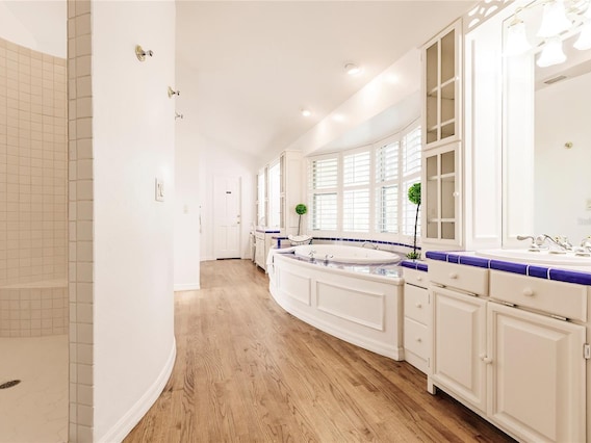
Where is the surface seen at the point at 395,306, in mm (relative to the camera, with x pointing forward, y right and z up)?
(2226, 705, -599)

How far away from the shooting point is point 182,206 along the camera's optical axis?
4161mm

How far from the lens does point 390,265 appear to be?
281 centimetres

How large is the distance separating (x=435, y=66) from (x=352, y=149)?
235cm

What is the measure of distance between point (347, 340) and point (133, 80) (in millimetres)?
2299

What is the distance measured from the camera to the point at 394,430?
1.48 metres

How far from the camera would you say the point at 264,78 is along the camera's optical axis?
3.75m

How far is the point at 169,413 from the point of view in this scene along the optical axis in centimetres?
155

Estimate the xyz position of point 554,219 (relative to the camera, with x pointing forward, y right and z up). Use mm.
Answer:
(1734, 1386, 9)

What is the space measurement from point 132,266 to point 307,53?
2559mm

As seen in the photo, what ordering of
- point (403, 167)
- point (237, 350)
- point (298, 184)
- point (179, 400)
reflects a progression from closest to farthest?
point (179, 400)
point (237, 350)
point (403, 167)
point (298, 184)

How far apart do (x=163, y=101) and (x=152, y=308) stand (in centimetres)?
129

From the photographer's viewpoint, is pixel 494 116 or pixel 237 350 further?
pixel 237 350

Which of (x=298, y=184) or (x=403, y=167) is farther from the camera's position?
(x=298, y=184)

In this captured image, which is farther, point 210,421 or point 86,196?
point 210,421

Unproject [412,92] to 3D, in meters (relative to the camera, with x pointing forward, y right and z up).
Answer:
(2.54, 0.93, 1.04)

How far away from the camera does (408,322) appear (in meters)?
2.15

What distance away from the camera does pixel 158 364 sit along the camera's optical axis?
1758 mm

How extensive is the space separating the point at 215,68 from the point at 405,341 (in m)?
3.60

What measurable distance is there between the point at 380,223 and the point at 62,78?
145 inches

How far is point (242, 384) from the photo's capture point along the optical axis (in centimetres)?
186

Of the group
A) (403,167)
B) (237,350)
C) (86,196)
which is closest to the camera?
(86,196)

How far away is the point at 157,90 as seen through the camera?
6.03 feet
